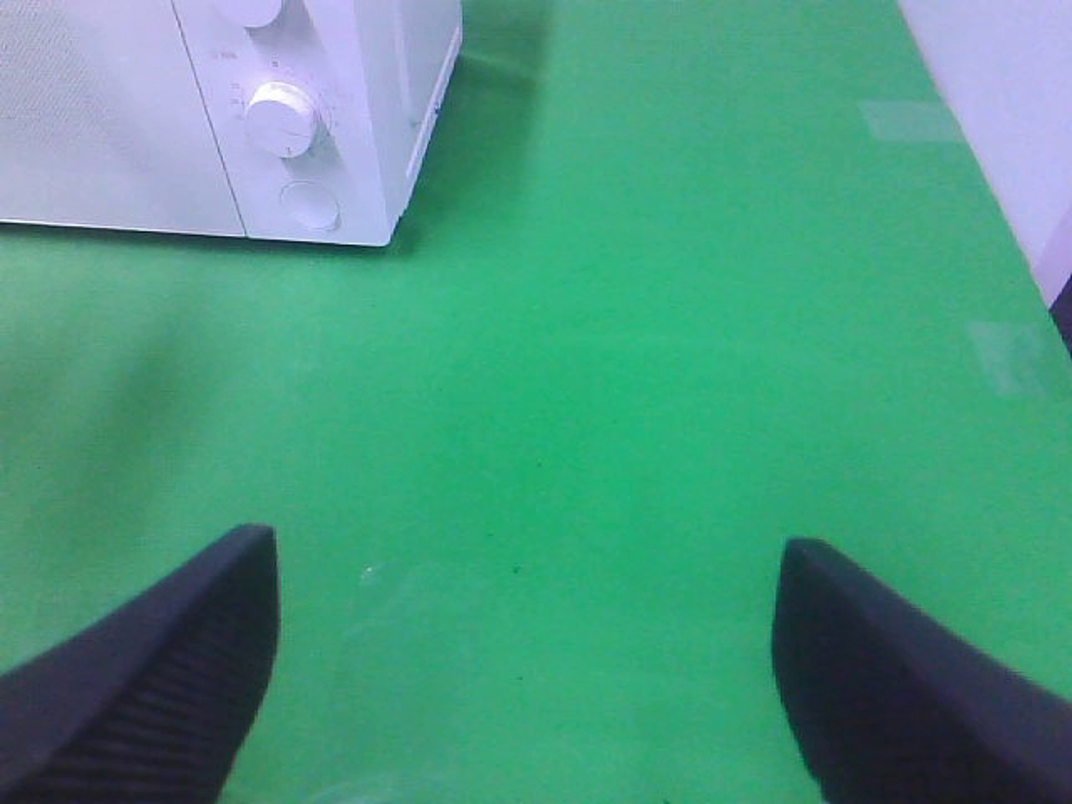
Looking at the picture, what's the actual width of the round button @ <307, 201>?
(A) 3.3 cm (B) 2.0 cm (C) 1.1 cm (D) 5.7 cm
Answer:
(A) 3.3 cm
